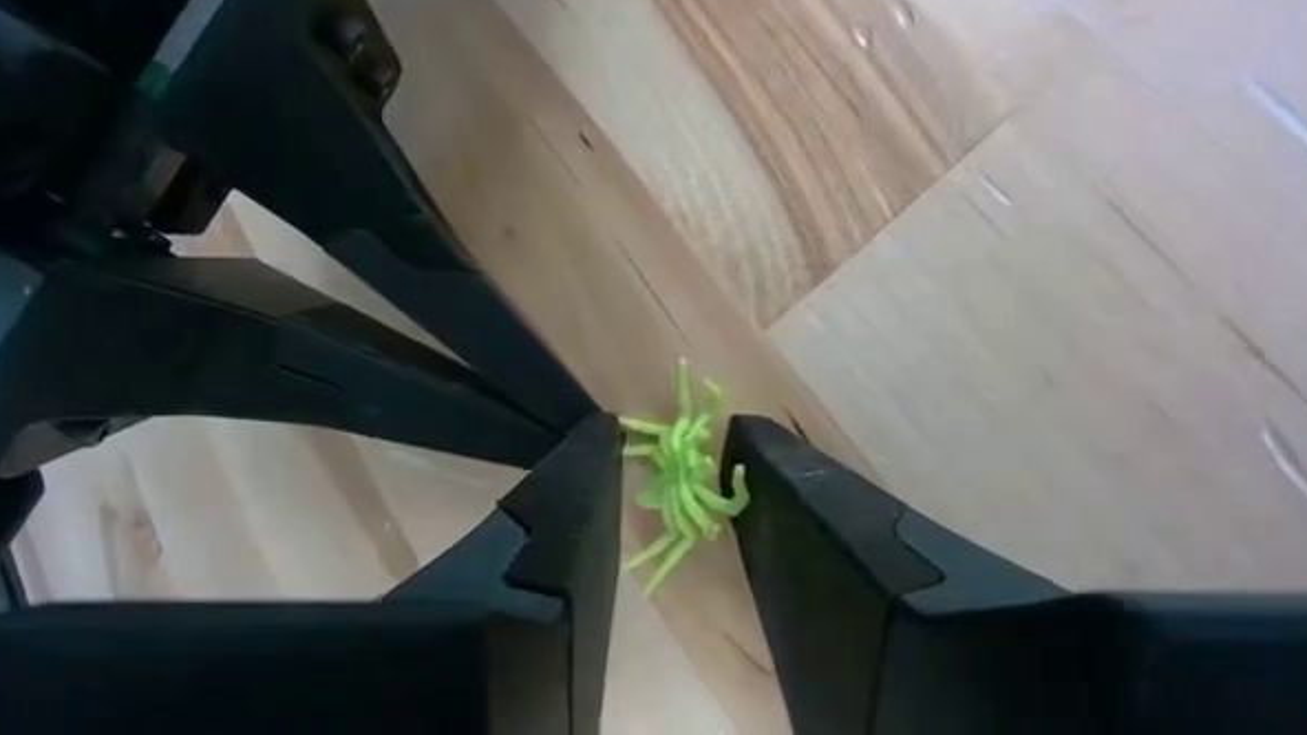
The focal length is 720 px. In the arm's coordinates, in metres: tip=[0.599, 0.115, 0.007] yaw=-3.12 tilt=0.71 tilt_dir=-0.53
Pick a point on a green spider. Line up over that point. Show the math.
Green spider: at (681, 491)
Going straight down, the gripper lands at: (695, 460)
Error right in the image: about 0.000 m
Error up in the image: about -0.005 m
Image right, in the arm's axes = (cos(yaw), sin(yaw)) = (cos(-3.12), sin(-3.12)) = (-1.000, -0.022)
Image up, in the arm's axes = (-sin(yaw), cos(yaw)) = (0.022, -1.000)
Move = error right * image right + error up * image up = 0.000 * (-1.000, -0.022) + (-0.005) * (0.022, -1.000) = (0.000, 0.005) m
New position = tip + move = (0.599, 0.115) + (0.000, 0.005) = (0.599, 0.120) m
Distance to move = sqrt(0.000^2 + 0.005^2) = 0.005 m
Lined up before moving (within 0.02 m)? 0.005 < 0.02, so yes
